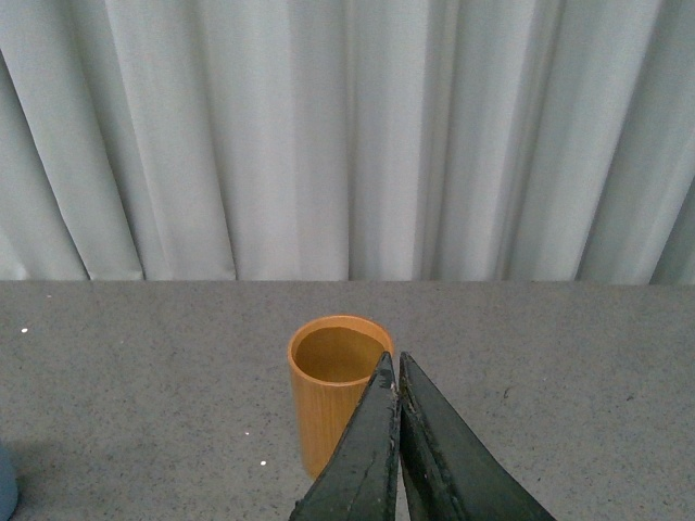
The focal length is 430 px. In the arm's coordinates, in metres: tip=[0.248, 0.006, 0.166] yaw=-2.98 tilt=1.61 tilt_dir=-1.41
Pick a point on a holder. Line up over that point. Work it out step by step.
Holder: pixel (332, 390)
Spot straight below the gripper: below the image
Offset right in the image ≈ -0.025 m
Offset up in the image ≈ 0.152 m
Image right, in the arm's axes = (cos(yaw), sin(yaw)) = (cos(-2.98), sin(-2.98)) = (-0.987, -0.161)
Image up, in the arm's axes = (-sin(yaw), cos(yaw)) = (0.161, -0.987)
Move = offset right × image right + offset up × image up = -0.025 × (-0.987, -0.161) + 0.152 × (0.161, -0.987) = (0.049, -0.146) m
New position = tip + move = (0.248, 0.006) + (0.049, -0.146) = (0.297, -0.140) m
Distance to move = √(0.049² + (-0.146)²) = 0.154 m
Lined up to begin with (within 0.02 m)? 0.154 ≥ 0.02, so no
